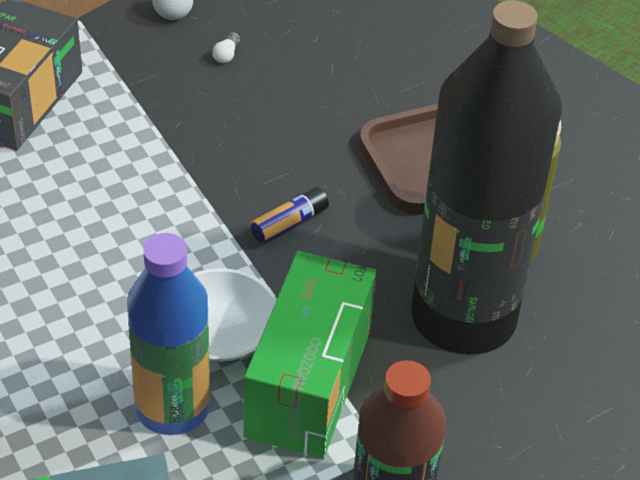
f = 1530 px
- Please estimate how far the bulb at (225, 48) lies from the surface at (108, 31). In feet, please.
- It's about 0.4ft.
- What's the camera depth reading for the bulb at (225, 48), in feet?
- 4.8ft.
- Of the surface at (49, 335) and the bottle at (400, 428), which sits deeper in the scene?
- The surface at (49, 335), it's more distant.
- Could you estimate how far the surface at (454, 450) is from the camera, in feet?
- 3.8ft from the camera.
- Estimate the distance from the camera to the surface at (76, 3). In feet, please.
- Depth: 6.3ft.
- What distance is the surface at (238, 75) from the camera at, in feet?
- About 4.8ft.
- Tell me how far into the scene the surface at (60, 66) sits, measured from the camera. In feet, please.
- Roughly 4.6ft from the viewpoint.
